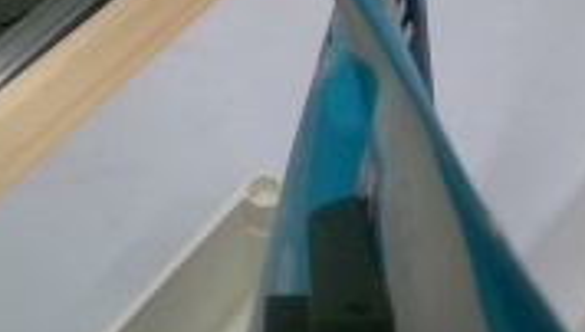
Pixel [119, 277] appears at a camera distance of 0.389 m.
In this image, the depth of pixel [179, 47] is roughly 0.480 m.
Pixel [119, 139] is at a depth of 0.438 m.
